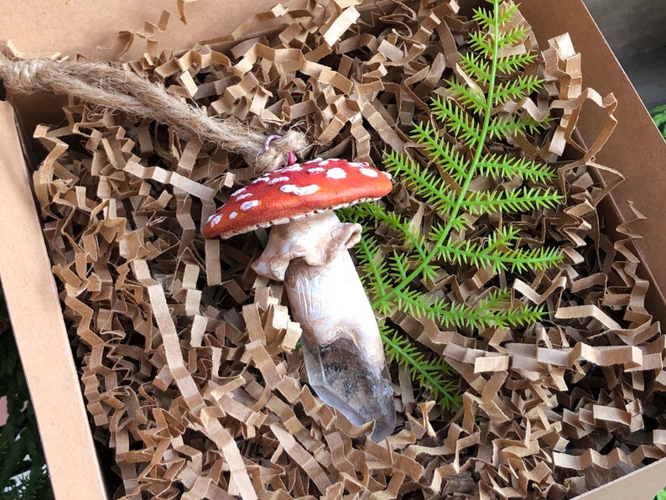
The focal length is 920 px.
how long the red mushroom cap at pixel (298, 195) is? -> 1.6 inches
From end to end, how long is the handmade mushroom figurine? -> 2.7 inches
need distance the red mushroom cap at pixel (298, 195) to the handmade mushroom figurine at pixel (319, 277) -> 1.1 inches
